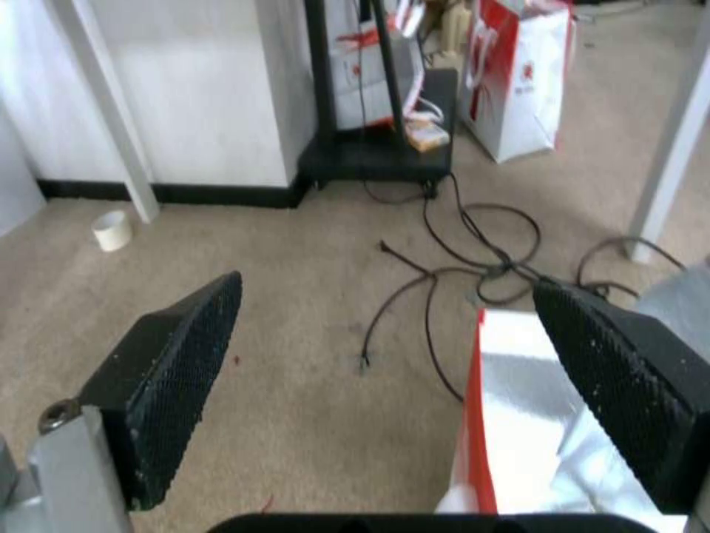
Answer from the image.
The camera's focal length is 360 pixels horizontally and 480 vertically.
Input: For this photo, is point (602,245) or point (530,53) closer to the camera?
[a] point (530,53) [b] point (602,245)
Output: [b] point (602,245)
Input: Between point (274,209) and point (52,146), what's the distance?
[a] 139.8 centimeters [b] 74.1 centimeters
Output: [b] 74.1 centimeters
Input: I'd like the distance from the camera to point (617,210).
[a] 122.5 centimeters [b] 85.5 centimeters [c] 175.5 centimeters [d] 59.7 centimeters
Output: [b] 85.5 centimeters
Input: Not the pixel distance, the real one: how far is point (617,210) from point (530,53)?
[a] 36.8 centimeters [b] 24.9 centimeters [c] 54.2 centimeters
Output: [a] 36.8 centimeters
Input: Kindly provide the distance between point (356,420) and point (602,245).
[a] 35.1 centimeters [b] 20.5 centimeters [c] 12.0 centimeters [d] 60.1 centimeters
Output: [d] 60.1 centimeters
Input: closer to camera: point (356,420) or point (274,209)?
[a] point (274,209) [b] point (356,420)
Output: [b] point (356,420)
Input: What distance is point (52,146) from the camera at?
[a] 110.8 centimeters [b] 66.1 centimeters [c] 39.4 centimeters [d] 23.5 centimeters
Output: [a] 110.8 centimeters
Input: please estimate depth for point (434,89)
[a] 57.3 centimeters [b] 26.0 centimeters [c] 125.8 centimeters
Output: [c] 125.8 centimeters
